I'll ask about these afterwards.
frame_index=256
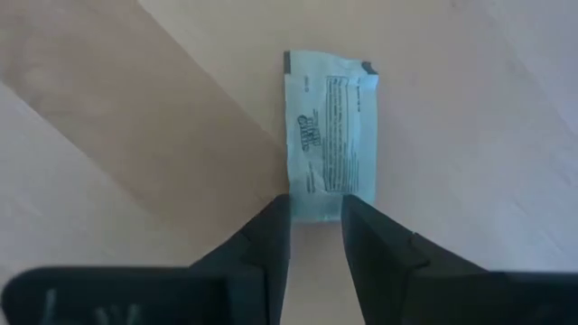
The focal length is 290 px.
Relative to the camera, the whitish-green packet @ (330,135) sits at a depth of 10.3 centimeters.
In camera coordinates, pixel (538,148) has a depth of 11.9 centimeters.
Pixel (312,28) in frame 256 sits 10.1 centimeters from the camera.
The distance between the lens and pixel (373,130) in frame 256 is 10.6 centimeters.
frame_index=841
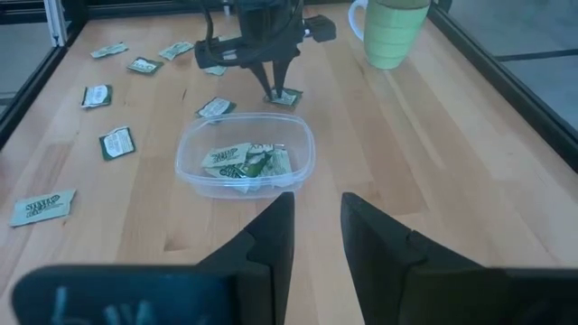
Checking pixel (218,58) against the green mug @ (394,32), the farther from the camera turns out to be the green mug @ (394,32).
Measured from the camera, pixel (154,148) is 37.8 centimeters away.
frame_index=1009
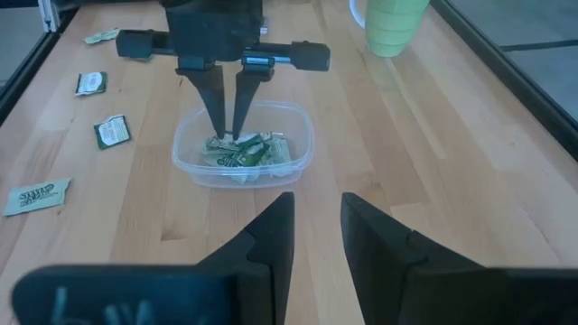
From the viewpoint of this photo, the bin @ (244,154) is 32.5 centimeters away.
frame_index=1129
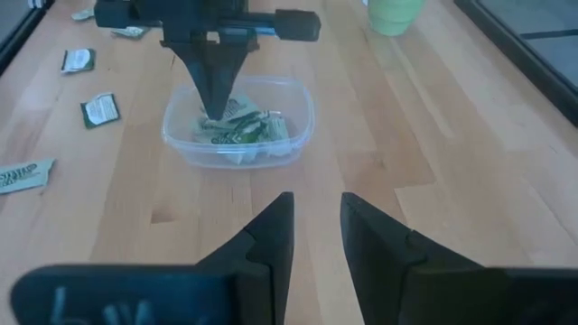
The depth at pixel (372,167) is 30.4 centimeters.
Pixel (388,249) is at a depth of 6.5 centimeters.
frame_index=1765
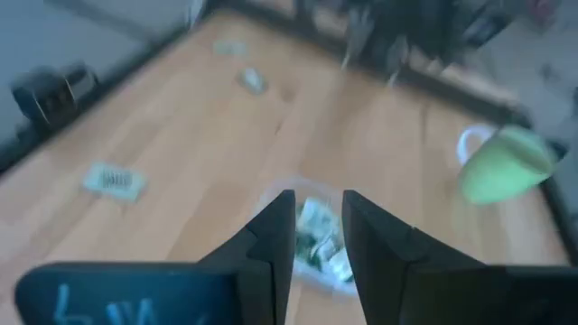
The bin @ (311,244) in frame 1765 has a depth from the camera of 31.3 centimeters.
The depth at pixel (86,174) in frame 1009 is 33.3 centimeters.
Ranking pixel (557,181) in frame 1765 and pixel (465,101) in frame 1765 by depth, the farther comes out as pixel (465,101) in frame 1765.
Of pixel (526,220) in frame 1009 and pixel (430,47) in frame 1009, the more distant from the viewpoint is pixel (430,47) in frame 1009.
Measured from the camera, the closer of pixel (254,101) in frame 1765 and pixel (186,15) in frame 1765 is pixel (254,101) in frame 1765.
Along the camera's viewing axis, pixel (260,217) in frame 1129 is 8.3 centimeters out.
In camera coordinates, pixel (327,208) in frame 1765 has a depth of 33.1 centimeters.
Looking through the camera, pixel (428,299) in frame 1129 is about 5.0 centimeters away.
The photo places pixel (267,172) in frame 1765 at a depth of 39.0 centimeters.
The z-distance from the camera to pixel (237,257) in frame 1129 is 6.1 centimeters.
